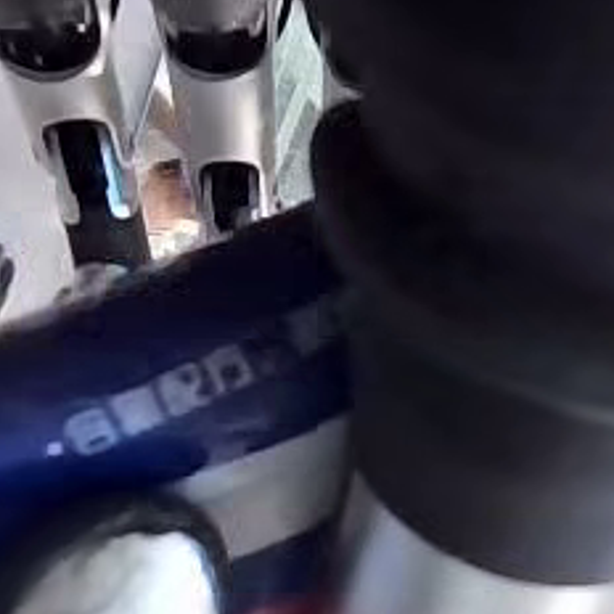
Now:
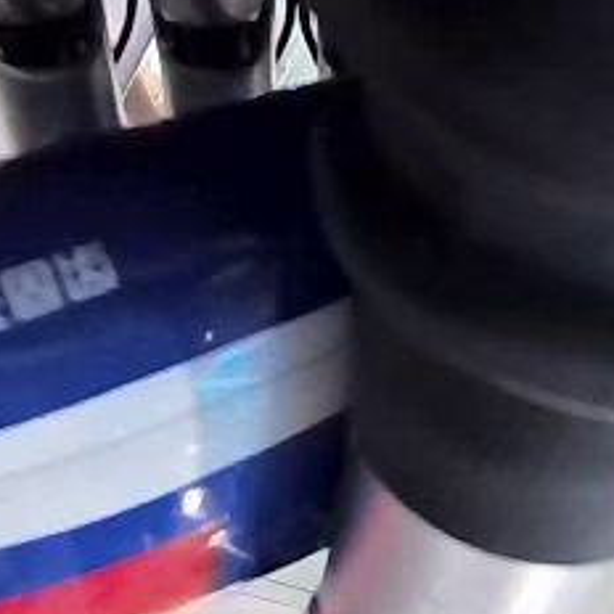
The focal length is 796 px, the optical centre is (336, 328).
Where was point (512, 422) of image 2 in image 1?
on the gripper
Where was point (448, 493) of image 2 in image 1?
on the gripper
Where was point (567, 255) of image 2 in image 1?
on the gripper
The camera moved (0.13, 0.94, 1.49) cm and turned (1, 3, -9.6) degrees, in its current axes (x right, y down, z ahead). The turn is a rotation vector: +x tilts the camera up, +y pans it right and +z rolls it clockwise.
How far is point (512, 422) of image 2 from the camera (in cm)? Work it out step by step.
Same point in image 1: it moves with the camera, so can't triangulate
Depth ≈ 6.8 cm
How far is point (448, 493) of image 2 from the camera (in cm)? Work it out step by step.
Same point in image 1: it moves with the camera, so can't triangulate
Depth ≈ 7.7 cm
